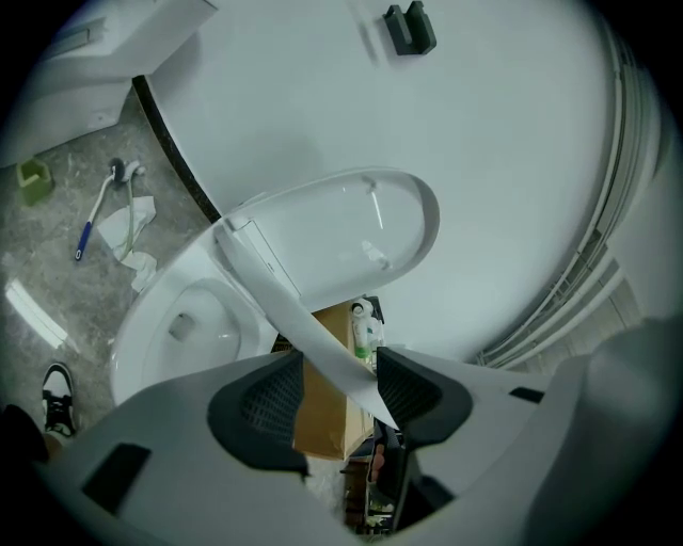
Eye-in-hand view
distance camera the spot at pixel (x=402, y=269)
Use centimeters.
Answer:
About 50.8 cm.
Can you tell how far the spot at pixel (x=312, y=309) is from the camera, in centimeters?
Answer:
Looks like 54.2 cm.
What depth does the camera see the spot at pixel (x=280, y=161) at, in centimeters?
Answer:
Around 51.3 cm.
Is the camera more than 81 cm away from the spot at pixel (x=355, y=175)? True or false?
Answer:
False
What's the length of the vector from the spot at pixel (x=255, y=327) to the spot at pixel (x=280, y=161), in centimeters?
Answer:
~58.2 cm
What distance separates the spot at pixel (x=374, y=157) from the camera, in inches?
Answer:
19.6 in or so.
